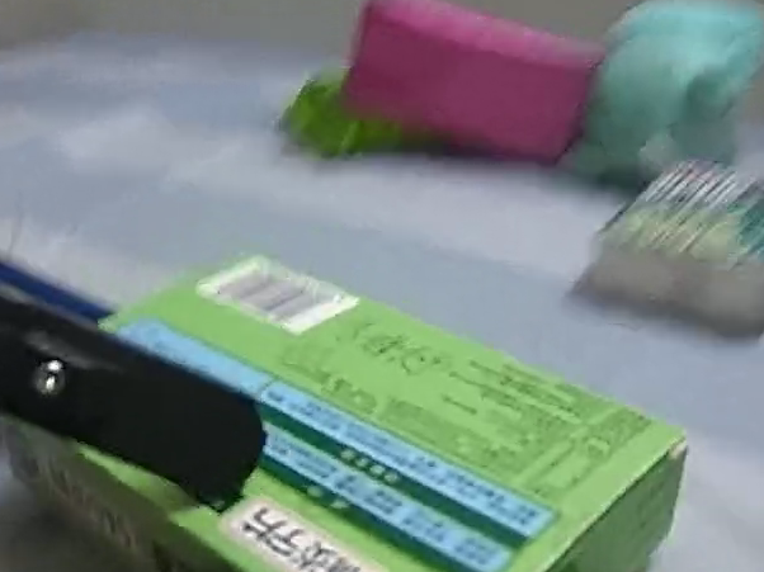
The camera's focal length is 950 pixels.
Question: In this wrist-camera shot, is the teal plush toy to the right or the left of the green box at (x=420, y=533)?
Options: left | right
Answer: right

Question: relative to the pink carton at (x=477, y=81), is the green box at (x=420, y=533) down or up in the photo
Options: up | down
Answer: down

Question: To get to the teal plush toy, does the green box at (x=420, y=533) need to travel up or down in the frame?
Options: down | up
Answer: up

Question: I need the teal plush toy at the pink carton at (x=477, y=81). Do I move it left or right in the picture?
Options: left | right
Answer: left

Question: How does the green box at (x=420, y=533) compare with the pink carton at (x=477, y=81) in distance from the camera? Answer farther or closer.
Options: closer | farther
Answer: closer

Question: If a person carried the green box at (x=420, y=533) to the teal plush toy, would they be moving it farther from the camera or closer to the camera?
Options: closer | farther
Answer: farther

